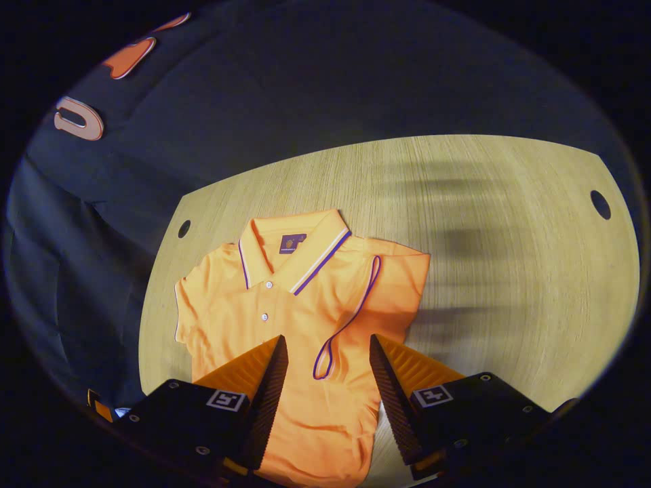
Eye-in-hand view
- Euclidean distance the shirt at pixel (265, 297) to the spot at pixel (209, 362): 16.0 centimetres
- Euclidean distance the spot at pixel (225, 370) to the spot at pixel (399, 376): 8.8 centimetres
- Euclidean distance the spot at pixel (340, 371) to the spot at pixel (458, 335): 12.1 centimetres
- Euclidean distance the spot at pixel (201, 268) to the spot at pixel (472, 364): 42.7 centimetres
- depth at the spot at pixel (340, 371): 18.1 centimetres
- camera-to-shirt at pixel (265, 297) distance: 26.1 centimetres
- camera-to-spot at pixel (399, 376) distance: 8.3 centimetres
